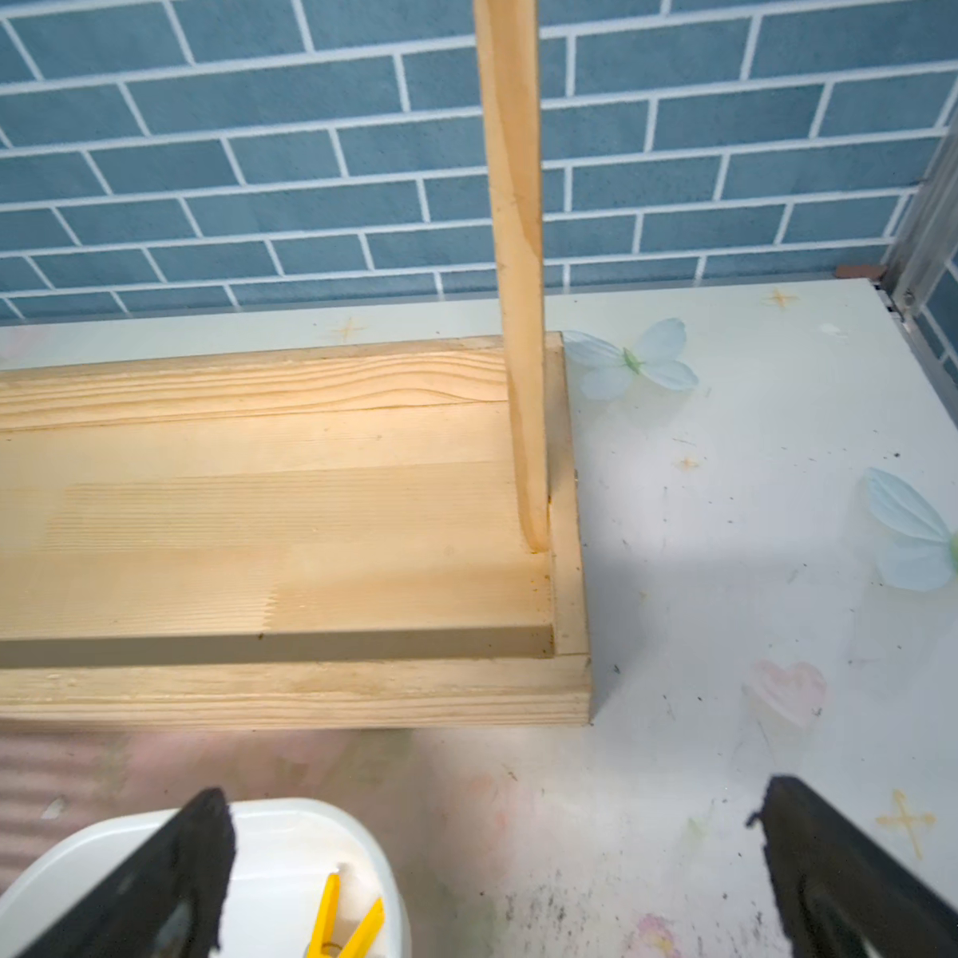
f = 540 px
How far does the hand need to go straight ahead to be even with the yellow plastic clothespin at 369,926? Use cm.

approx. 6.8 cm

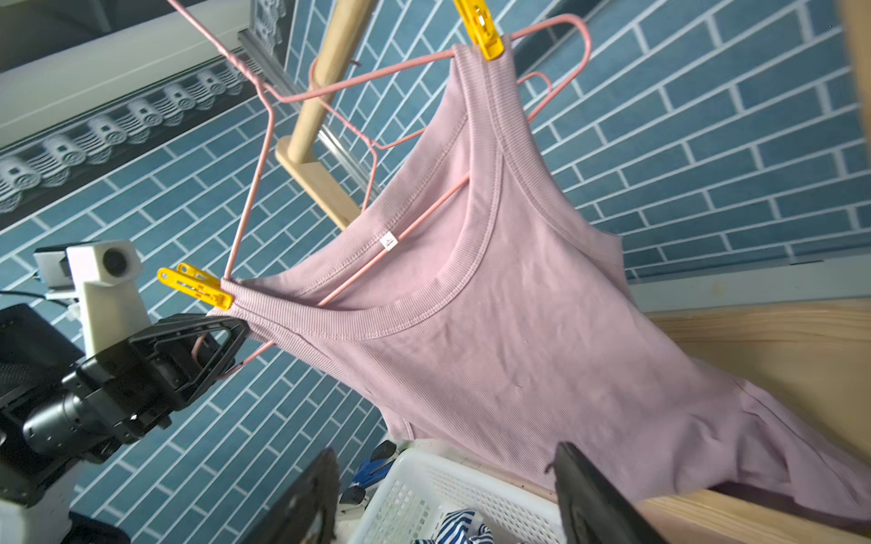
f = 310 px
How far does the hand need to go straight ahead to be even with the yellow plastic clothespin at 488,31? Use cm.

approx. 17.4 cm

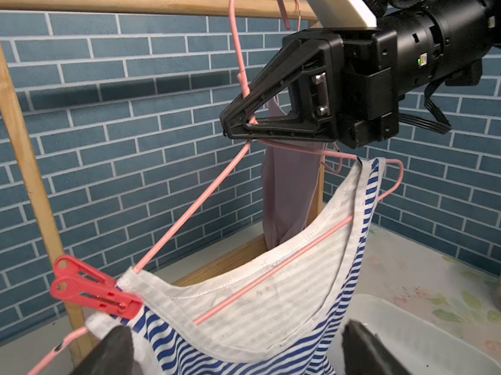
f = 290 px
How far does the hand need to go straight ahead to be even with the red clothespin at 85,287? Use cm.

approx. 5.1 cm

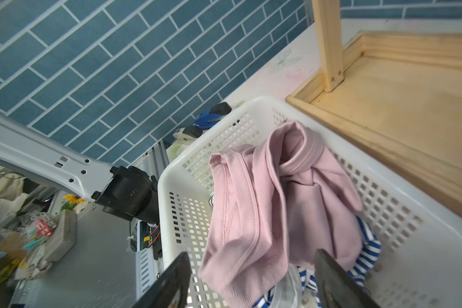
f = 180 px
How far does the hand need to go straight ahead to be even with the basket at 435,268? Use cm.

approx. 3.4 cm

